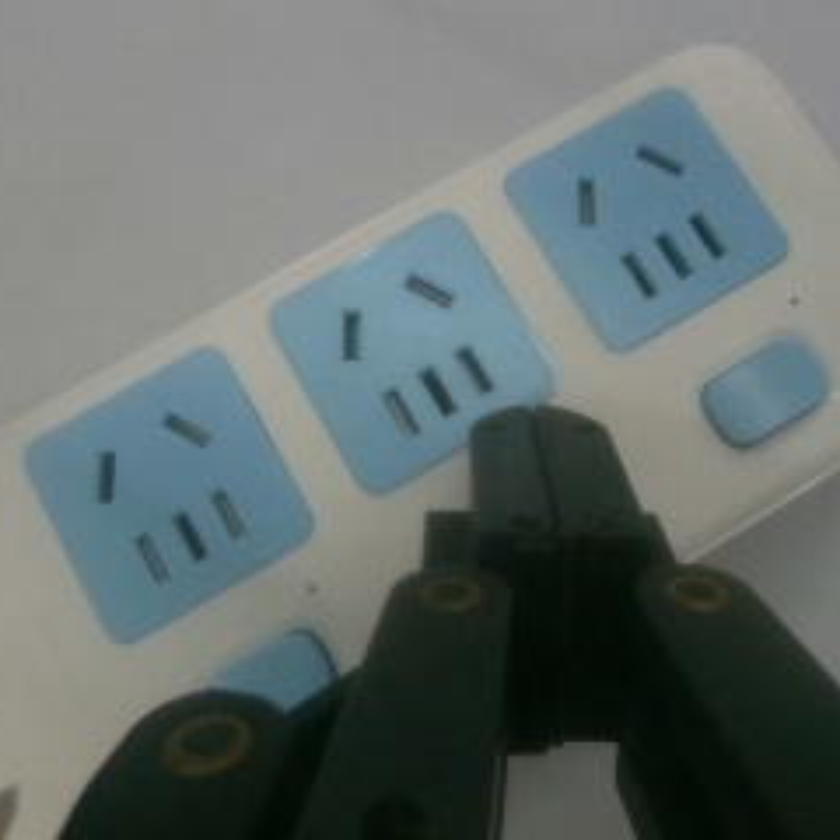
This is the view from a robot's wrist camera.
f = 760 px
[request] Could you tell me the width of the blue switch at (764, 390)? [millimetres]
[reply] 11
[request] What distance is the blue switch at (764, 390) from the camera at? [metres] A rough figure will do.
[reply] 0.11
